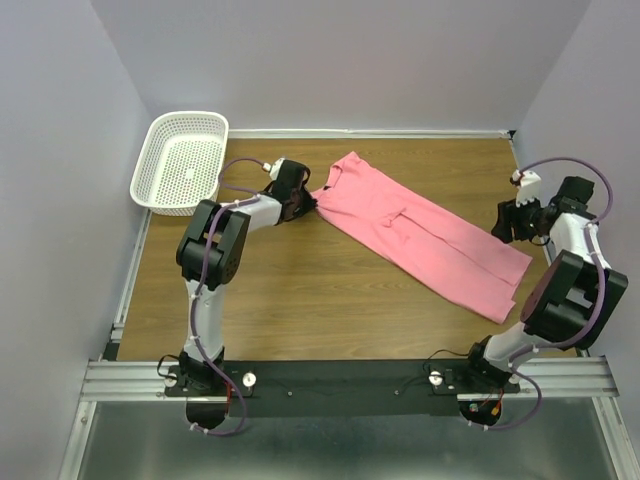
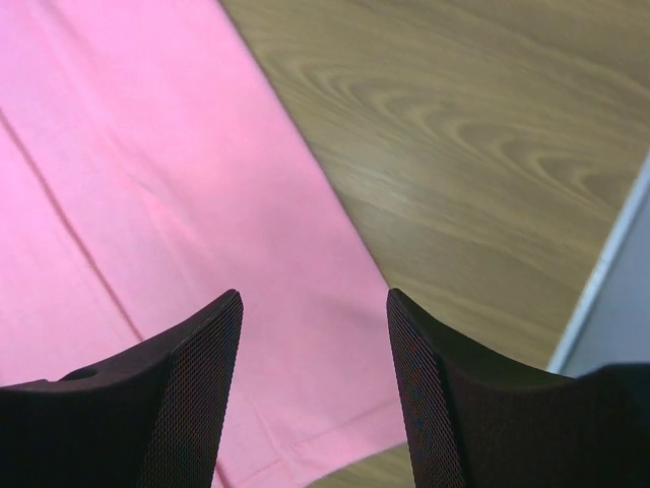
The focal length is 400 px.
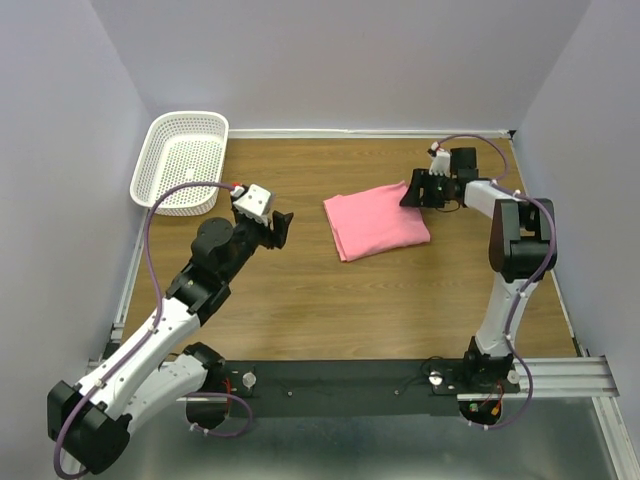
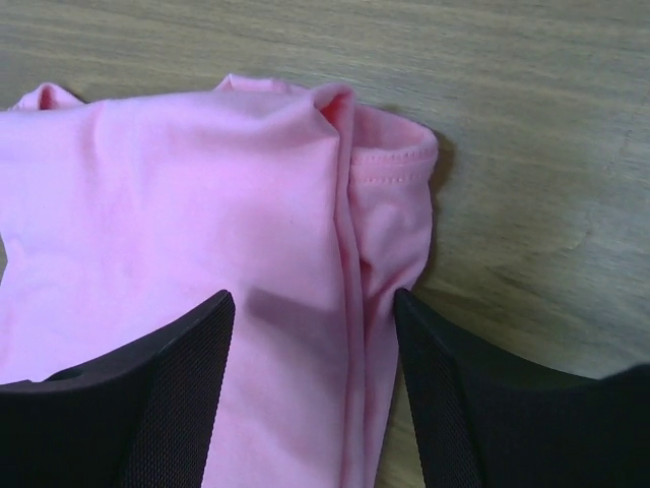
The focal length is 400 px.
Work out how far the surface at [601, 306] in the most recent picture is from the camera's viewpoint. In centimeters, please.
12.7
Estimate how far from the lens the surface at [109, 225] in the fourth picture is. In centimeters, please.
19.8
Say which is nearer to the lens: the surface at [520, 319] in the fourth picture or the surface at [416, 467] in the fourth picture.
surface at [520, 319] in the fourth picture
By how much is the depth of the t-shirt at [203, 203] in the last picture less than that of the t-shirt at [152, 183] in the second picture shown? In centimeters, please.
6.9
